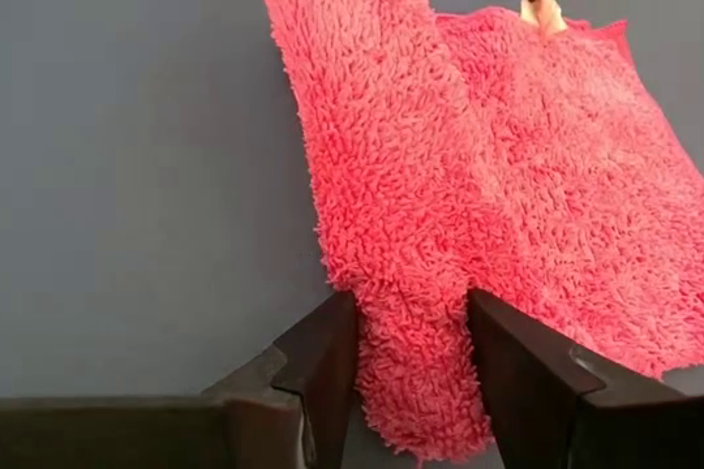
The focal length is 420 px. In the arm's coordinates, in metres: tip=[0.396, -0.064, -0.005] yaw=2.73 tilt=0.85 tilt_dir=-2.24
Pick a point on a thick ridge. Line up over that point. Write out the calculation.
Thick ridge: pixel (393, 196)
Going straight down, the gripper lands at: (408, 312)
Error right in the image ≈ -0.009 m
Error up in the image ≈ 0.025 m
Image right, in the arm's axes = (cos(yaw), sin(yaw)) = (cos(2.73), sin(2.73)) = (-0.916, 0.400)
Image up, in the arm's axes = (-sin(yaw), cos(yaw)) = (-0.400, -0.916)
Move = error right * image right + error up * image up = -0.009 * (-0.916, 0.400) + 0.025 * (-0.400, -0.916) = (-0.002, -0.027) m
Goal = tip + move = (0.396, -0.064) + (-0.002, -0.027) = (0.394, -0.091) m
Length of the move = sqrt((-0.002)^2 + (-0.027)^2) = 0.027 m
Lined up already (within 0.02 m)? 0.027 >= 0.02, so no
